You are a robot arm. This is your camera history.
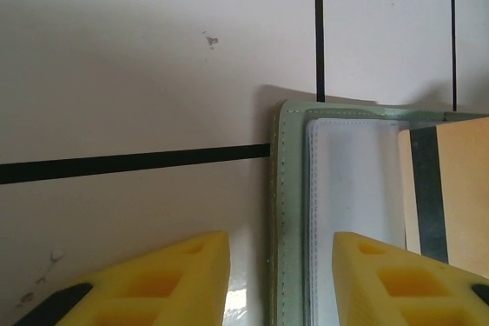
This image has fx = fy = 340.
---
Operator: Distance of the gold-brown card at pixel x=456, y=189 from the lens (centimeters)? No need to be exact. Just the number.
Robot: 14
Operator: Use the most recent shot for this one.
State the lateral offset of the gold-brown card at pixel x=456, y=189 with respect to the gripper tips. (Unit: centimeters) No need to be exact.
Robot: right 7
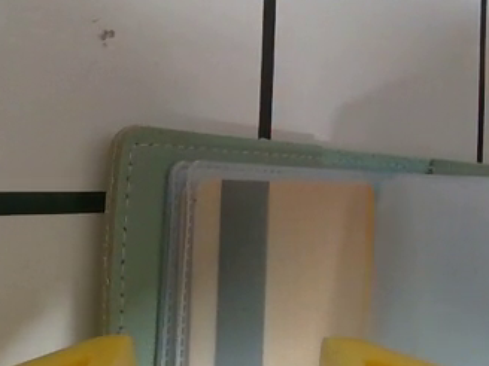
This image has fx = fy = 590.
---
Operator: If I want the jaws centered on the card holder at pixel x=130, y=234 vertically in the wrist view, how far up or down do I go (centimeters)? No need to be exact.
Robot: up 1
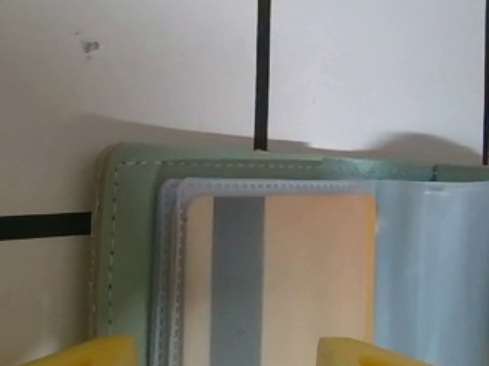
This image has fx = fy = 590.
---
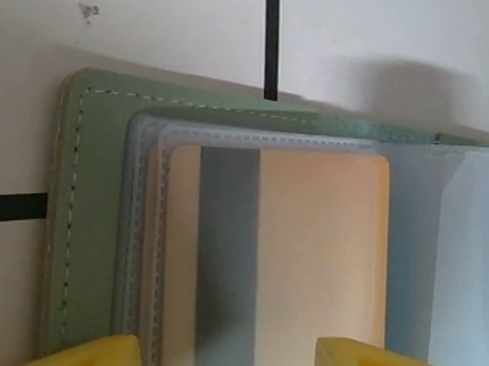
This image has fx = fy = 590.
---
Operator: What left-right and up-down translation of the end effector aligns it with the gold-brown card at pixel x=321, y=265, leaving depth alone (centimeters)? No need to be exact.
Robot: right 2 / up 0
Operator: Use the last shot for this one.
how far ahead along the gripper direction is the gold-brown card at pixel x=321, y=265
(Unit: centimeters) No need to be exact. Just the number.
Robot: 2
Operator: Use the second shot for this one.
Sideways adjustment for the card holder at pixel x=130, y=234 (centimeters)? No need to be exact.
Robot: left 2
